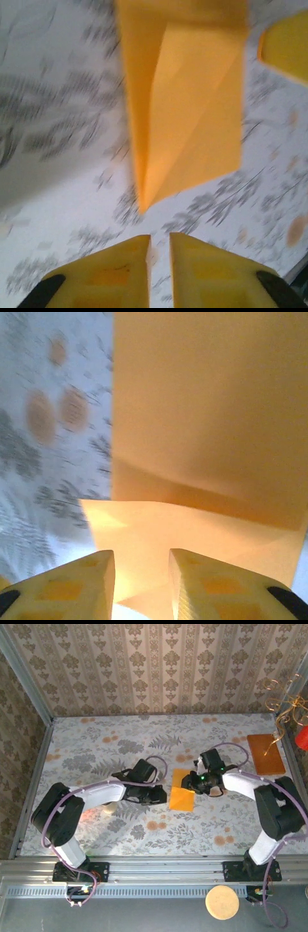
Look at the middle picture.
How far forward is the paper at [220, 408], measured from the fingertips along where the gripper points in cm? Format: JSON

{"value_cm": 3}

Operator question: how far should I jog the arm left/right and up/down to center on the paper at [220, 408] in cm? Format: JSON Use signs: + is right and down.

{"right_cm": 3, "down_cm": -5}

